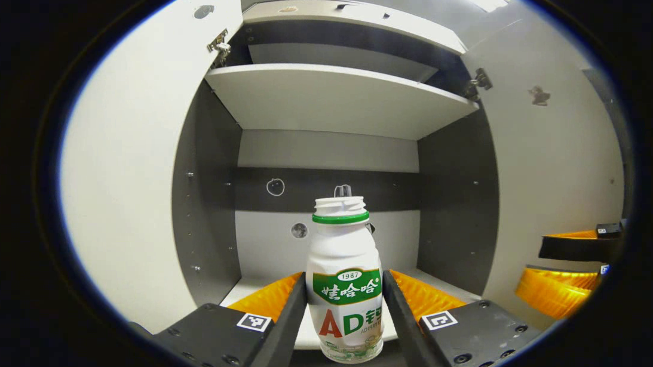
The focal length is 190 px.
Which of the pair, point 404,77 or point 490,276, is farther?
point 404,77

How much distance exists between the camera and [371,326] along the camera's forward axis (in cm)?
9.9

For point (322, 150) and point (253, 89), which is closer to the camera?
point (253, 89)

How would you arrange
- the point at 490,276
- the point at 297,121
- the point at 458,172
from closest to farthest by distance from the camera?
the point at 490,276
the point at 458,172
the point at 297,121

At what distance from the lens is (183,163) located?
0.197 m

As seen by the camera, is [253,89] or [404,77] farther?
[404,77]

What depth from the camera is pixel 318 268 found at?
107 millimetres

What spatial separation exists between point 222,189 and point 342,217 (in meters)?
0.322

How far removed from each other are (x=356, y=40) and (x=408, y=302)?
1.582ft

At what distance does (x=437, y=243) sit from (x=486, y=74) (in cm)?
46.0

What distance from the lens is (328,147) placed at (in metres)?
0.467

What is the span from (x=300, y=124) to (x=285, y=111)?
73 millimetres

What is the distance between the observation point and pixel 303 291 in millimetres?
116

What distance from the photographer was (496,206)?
0.762 feet

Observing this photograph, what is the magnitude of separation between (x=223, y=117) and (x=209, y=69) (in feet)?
0.393

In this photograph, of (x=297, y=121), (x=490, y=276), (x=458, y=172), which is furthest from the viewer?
(x=297, y=121)

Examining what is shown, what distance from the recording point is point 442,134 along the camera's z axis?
1.303 feet

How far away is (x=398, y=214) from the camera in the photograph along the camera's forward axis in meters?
0.473

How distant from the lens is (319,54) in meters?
0.354

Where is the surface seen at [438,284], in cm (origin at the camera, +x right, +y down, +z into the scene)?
(26.3, 28.0, 34.0)

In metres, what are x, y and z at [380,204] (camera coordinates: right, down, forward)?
(0.135, 0.061, 0.466)

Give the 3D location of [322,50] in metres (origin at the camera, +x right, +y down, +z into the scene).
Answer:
(-0.018, -0.349, 0.341)

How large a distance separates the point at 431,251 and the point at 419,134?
0.362 metres
